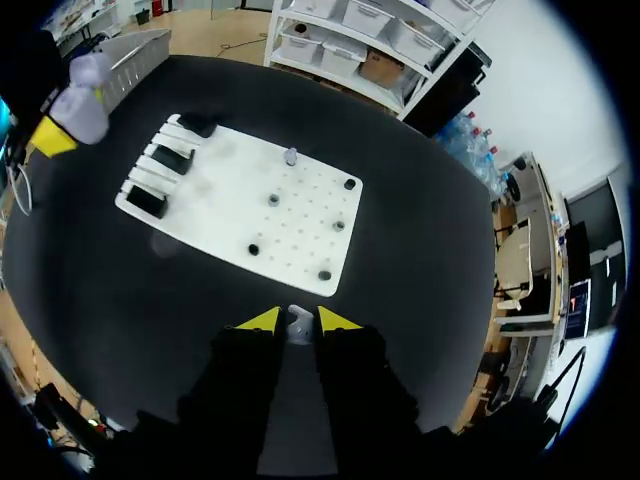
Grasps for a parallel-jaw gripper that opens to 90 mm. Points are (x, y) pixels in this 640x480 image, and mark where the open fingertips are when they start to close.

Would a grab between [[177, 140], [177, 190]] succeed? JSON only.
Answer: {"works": true}

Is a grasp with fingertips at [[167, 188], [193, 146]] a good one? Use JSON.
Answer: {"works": true}

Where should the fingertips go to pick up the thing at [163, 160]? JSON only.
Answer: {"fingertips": [[167, 179], [184, 150]]}

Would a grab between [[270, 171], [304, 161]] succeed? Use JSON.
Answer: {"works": true}

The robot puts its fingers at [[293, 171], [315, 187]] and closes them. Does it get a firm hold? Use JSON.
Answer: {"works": false, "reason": "finger_hits_object"}

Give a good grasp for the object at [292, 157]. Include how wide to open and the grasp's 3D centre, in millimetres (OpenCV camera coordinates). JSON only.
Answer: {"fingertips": [[273, 161], [301, 169]], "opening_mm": 36, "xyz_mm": [-23, -81, 243]}

